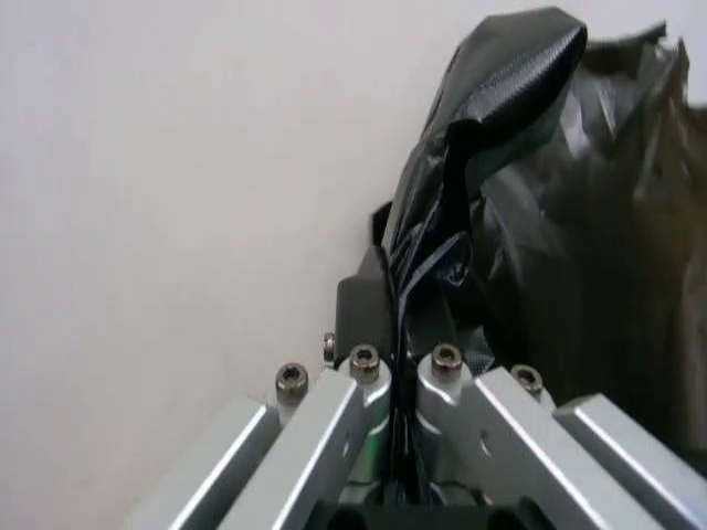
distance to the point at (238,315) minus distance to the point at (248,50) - 2.9 inches
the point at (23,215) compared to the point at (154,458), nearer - the point at (23,215)
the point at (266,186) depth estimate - 16.4 inches
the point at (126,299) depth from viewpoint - 16.4 inches
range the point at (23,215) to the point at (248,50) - 10.6 inches
